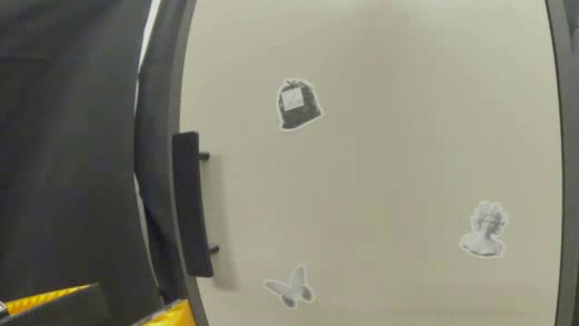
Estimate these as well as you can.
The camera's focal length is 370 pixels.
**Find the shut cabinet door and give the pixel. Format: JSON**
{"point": [382, 165]}

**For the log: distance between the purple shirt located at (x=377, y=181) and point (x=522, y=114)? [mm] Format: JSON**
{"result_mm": null}

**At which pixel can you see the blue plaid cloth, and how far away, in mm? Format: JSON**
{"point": null, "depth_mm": null}

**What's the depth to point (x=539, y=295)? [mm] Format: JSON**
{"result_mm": 225}

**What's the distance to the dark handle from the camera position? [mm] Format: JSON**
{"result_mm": 345}

